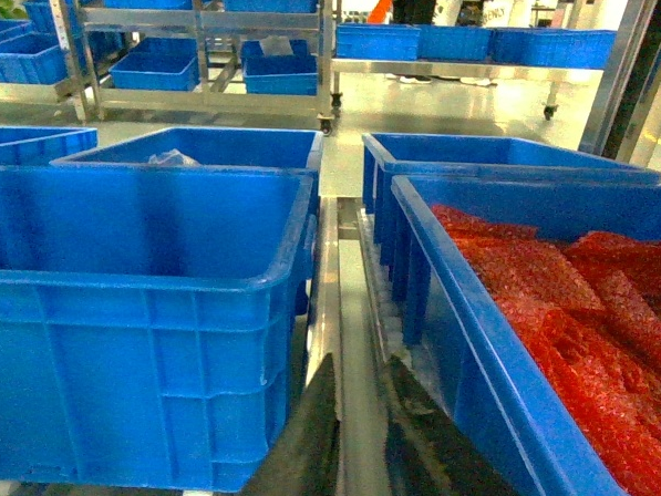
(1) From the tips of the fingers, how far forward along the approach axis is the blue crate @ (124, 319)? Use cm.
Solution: 12.4
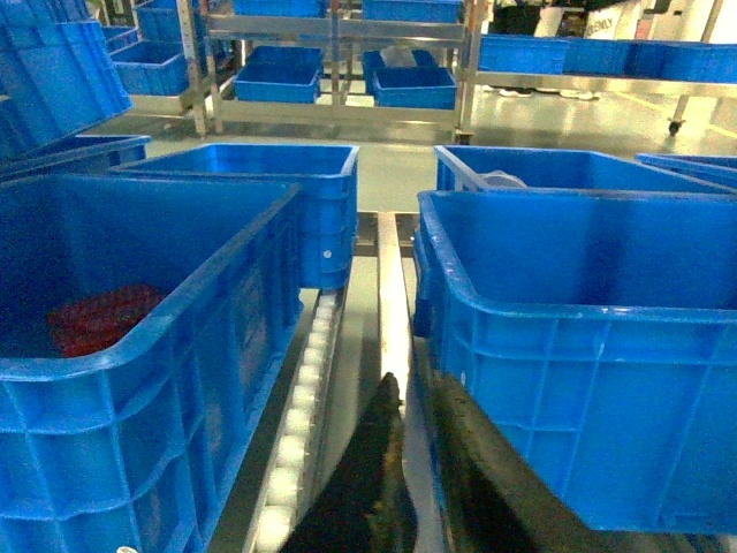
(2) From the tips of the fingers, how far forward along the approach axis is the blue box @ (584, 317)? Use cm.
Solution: 12.1
